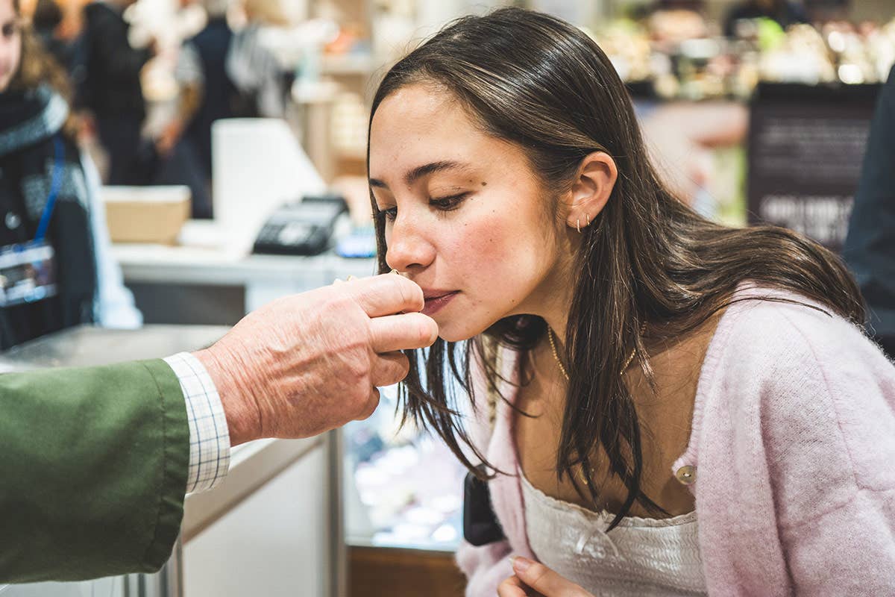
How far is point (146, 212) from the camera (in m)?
2.846
